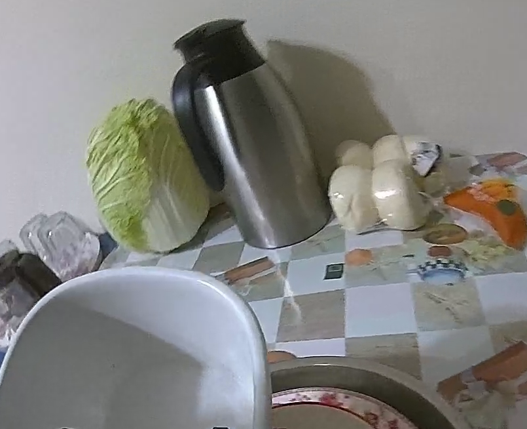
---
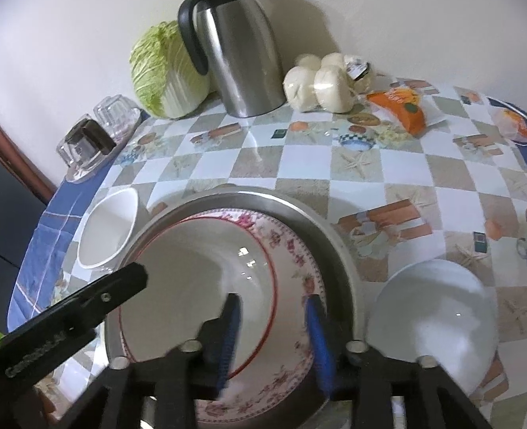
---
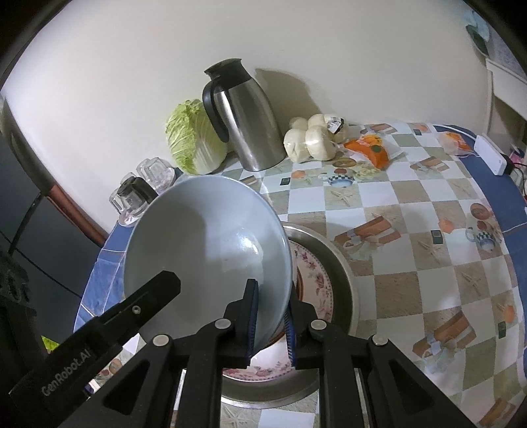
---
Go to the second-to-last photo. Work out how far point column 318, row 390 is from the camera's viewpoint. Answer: That's 4.8 inches.
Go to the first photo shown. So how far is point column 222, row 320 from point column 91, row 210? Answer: Around 25.1 inches, point to point.
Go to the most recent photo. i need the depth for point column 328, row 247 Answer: I'd estimate 8.8 inches.
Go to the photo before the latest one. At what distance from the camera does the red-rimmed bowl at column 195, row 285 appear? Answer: Around 6.9 inches.
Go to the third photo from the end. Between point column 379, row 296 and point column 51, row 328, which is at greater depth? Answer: I'd go with point column 379, row 296.
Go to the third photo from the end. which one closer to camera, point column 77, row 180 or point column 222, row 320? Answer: point column 222, row 320
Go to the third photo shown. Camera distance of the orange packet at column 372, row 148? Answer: It's 13.4 inches away.
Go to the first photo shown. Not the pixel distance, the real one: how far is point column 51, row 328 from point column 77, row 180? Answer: They're about 23.1 inches apart.
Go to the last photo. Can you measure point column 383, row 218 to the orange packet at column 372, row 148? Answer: Roughly 6.2 inches in a straight line.
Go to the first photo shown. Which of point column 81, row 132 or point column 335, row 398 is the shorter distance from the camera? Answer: Looks like point column 335, row 398.
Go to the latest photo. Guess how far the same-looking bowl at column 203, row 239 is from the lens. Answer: Roughly 5.8 inches.
